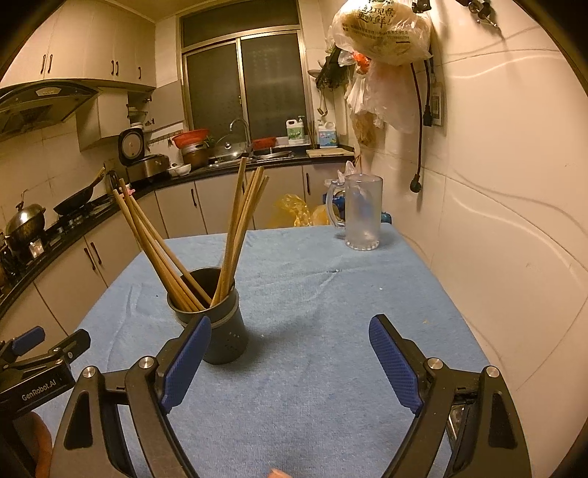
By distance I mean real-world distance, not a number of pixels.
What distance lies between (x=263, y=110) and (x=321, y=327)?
6.382 feet

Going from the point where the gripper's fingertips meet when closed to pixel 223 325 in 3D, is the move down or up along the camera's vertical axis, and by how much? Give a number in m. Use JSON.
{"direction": "down", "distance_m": 0.040}

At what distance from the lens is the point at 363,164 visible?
44.73 inches

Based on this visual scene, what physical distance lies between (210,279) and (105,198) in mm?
1751

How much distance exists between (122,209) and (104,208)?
1.178 metres

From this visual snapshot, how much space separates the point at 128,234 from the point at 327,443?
1427mm

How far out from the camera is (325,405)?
0.645 ft

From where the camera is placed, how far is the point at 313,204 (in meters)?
1.458

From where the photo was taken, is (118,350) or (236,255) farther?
(118,350)

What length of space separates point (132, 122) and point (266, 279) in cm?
210.7

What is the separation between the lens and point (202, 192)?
1416mm

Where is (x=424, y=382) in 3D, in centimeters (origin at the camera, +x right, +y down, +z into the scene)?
(4.8, 4.6, 6.1)

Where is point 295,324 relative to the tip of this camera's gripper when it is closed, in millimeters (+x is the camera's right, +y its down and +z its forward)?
(6, 61, 177)

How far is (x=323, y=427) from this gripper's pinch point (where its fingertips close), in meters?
0.146

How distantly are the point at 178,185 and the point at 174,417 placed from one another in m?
1.517

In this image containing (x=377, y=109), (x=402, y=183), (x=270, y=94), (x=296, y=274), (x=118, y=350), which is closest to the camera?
(x=118, y=350)

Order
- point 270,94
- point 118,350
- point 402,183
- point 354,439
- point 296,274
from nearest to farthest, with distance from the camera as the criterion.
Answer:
point 354,439 → point 118,350 → point 296,274 → point 402,183 → point 270,94

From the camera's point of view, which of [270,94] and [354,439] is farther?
[270,94]

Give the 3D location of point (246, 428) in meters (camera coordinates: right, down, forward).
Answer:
(-0.045, 0.178, 0.177)

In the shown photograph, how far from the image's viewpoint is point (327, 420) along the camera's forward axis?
0.592ft

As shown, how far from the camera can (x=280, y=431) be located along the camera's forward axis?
0.174 metres

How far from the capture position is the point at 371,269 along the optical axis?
0.397m

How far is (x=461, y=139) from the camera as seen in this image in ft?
1.112

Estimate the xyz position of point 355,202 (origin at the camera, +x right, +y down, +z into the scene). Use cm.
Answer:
(12.8, -10.1, 42.3)

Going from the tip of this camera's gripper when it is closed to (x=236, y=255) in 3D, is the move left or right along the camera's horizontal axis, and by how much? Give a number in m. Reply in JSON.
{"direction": "left", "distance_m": 0.056}

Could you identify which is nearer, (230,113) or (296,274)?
(296,274)

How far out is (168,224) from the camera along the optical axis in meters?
1.532
